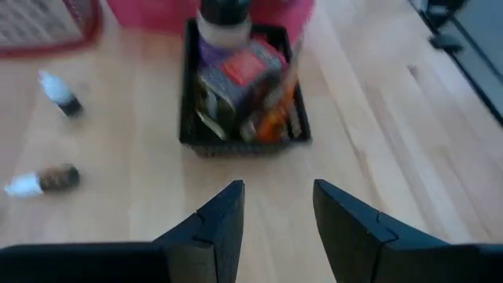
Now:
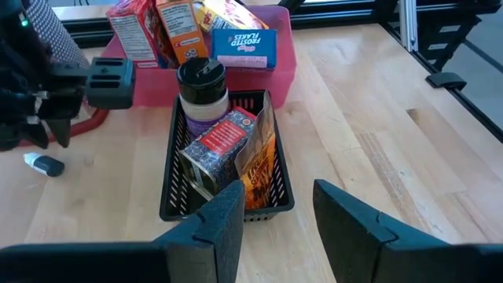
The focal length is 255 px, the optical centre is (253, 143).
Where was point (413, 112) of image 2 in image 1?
[414, 70]
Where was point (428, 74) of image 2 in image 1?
[431, 35]
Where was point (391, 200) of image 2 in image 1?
[388, 148]
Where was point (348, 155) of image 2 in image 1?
[353, 104]
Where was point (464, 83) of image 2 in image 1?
[461, 47]
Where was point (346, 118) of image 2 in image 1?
[352, 68]
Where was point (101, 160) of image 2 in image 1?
[99, 84]
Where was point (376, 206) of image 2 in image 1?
[375, 152]
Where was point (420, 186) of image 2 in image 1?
[414, 138]
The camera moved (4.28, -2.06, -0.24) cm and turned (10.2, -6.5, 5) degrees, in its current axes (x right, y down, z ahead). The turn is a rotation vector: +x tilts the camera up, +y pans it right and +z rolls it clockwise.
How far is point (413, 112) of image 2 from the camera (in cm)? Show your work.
Match in image 1: (414, 70)
Lens distortion: small
Corrected for the turn = (414, 70) rotated by (-10.2, 6.5, -5) degrees = (444, 98)
Shift in x = 444 - 413 = 31 px
Pixels from centre = 444 - 253 = 191 px
Depth = (focal length * move right - pixels from centre * move ahead) / shift = (255 * 4.28 - 191 * (-0.24)) / 31 = (1091.4 - (-45.84)) / 31 = 1137.24 / 31 = 36.7 cm
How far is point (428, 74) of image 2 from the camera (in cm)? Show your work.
Match in image 1: (431, 35)
Lens distortion: small
Corrected for the turn = (431, 35) rotated by (-10.2, 6.5, -5) degrees = (455, 62)
Shift in x = 455 - 428 = 27 px
Pixels from centre = 455 - 253 = 202 px
Depth = (focal length * move right - pixels from centre * move ahead) / shift = (255 * 4.28 - 202 * (-0.24)) / 27 = (1091.4 - (-48.48)) / 27 = 1139.88 / 27 = 42.2 cm
